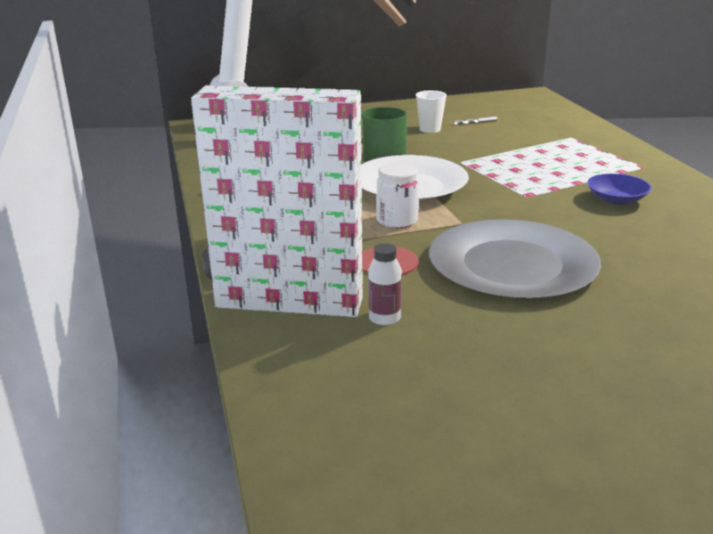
what's the real distance the cup @ (x=430, y=110) to the jar @ (x=397, y=195)
Measure in meters. Answer in JSON.
Answer:
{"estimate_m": 0.51}
please estimate depth for the bottle @ (x=384, y=286)
Measure in meters. Answer in JSON.
Answer:
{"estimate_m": 1.03}
Find out if the cup @ (x=430, y=110) is farther than 1 meter from the camera
Answer in JSON.
Answer:
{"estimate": true}
What's nearer the camera in this picture, the point at (x=310, y=262) or the plate @ (x=514, y=258)? Answer in JSON.
Answer:
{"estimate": "point at (x=310, y=262)"}
depth of the jar @ (x=397, y=195)
Measure in meters. Answer in JSON.
Answer:
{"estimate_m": 1.28}
is the point at (x=143, y=354) closer than 4.9 meters to the camera
Answer in JSON.
Answer:
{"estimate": true}
How much distance separates the camera from the point at (x=461, y=180) in meters? Answer in JSON.
Answer:
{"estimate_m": 1.45}
